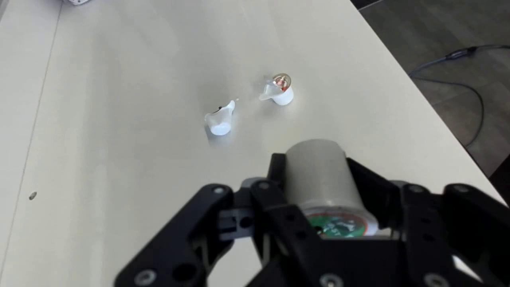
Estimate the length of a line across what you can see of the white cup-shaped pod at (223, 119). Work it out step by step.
Real span ~ 3.1 cm
Edge pixels: (218, 109), (230, 130)
Apparent span = sqrt((230 - 218)**2 + (130 - 109)**2) = 24 px
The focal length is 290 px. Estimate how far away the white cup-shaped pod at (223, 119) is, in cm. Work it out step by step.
Distance = focal length * real span / apparent span = 290 * 3.1 / 24 = 37.5 cm
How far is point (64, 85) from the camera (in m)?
0.581
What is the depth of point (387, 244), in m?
0.093
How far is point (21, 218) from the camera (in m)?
0.437
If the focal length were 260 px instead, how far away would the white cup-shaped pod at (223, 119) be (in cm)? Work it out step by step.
Distance = focal length * real span / apparent span = 260 * 3.1 / 24 = 33.6 cm
